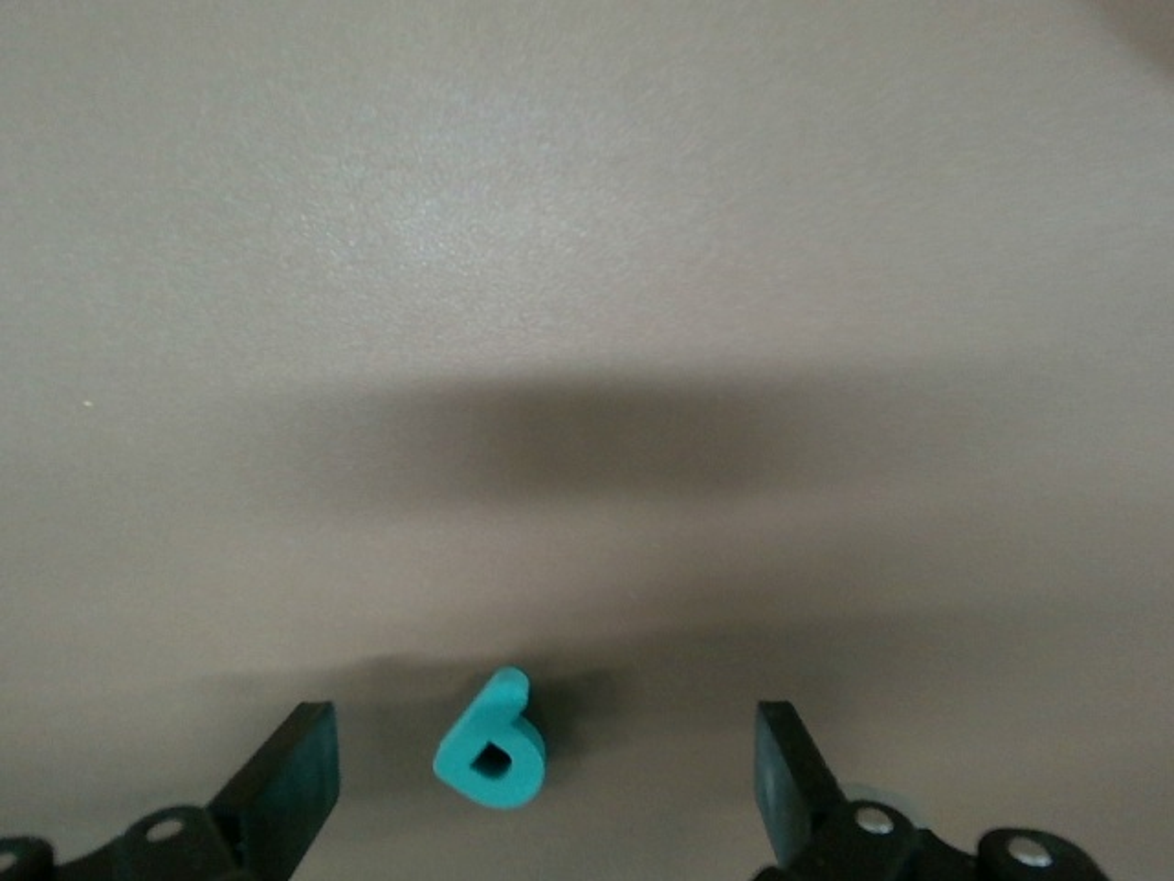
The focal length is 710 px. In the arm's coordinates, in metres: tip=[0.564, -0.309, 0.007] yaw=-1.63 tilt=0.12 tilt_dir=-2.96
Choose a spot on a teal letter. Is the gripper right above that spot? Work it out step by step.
Teal letter: at (494, 753)
Where the gripper would land: (550, 677)
Offset right in the picture ≈ -0.015 m
Offset up in the picture ≈ -0.019 m
Picture right, in the arm's axes = (cos(yaw), sin(yaw)) = (cos(-1.63), sin(-1.63)) = (-0.059, -0.998)
Picture up, in the arm's axes = (-sin(yaw), cos(yaw)) = (0.998, -0.059)
Move = offset right · picture right + offset up · picture up = -0.015 · (-0.059, -0.998) + (-0.019) · (0.998, -0.059) = (-0.018, 0.016) m
Target = tip + move = (0.564, -0.309) + (-0.018, 0.016) = (0.546, -0.293) m
Distance to move = √((-0.018)² + 0.016²) = 0.024 m
Lined up (within 0.02 m)? 0.024 ≥ 0.02, so no
